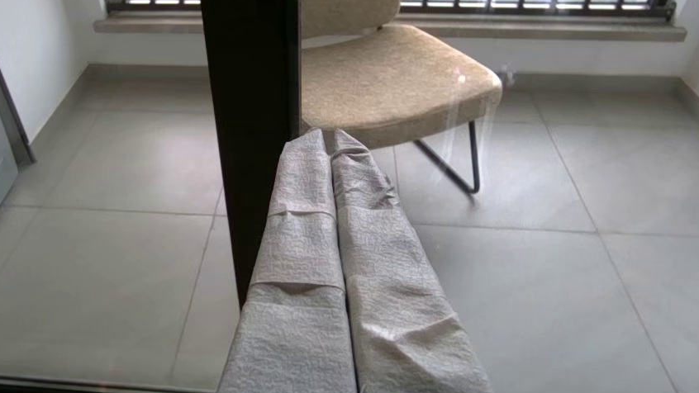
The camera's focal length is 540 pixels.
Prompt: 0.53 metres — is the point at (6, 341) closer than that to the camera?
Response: no

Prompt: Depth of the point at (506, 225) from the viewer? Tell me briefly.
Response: 1.67 metres, roughly.

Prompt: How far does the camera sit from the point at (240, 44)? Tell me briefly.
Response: About 0.51 metres.

